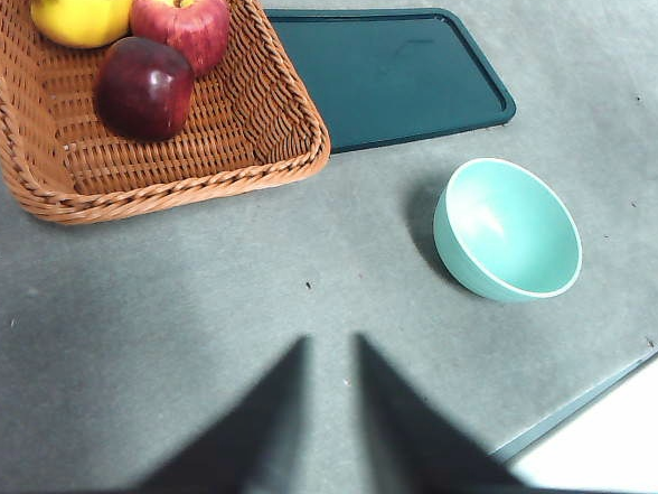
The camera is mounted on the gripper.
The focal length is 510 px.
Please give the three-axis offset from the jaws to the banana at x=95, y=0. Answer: Left: 6.3 inches, up: 3.6 inches and forward: 10.6 inches
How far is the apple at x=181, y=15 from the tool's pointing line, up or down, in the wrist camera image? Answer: Up: 3.3 inches
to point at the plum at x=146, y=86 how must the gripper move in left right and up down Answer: Left: 4.6 inches and up: 1.6 inches
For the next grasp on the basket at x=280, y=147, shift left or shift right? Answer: Left
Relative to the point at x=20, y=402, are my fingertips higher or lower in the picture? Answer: Higher
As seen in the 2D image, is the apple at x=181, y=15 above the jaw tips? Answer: Yes
